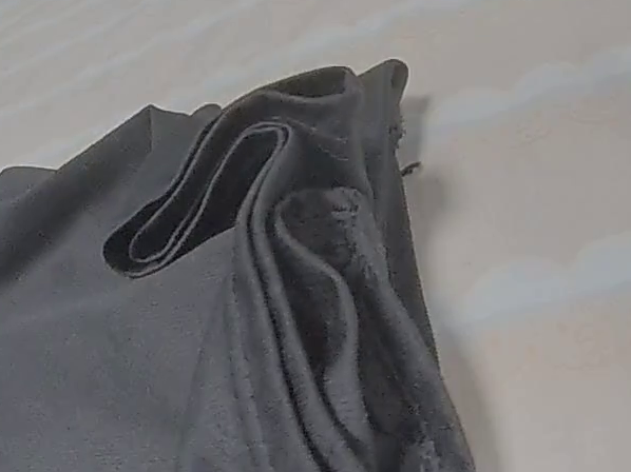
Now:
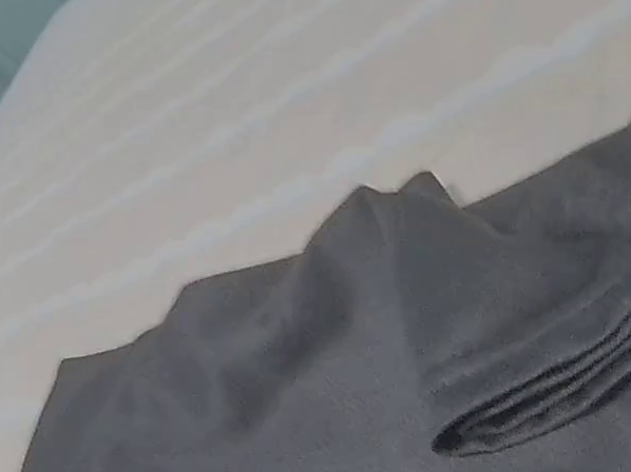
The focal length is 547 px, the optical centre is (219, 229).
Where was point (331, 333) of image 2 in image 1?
[103, 212]
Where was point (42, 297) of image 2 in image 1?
out of view
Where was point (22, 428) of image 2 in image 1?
out of view
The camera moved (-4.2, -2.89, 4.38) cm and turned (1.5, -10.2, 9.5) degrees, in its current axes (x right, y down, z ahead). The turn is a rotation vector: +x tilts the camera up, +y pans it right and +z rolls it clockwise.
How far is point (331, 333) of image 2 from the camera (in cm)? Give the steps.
Same point in image 1: (103, 212)
Lens distortion: small
Without the rotation = (103, 212) rotated by (-1.5, 10.2, -9.5) degrees = (202, 238)
Disparity in x = 202 − 331 = -129 px
Pixels from centre = 202 − 219 = -17 px
Depth = (focal length × move right − pixels from centre × move ahead) ÷ disparity = (547 × (-4.2) − (-17) × 4.38) ÷ (-129) = (-2297.4 − (-74.46)) ÷ (-129) = -2222.94 ÷ (-129) = 17.2 cm
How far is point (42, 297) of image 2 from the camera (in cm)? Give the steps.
Same point in image 1: out of view, so can't triangulate
Depth ≈ 38.3 cm
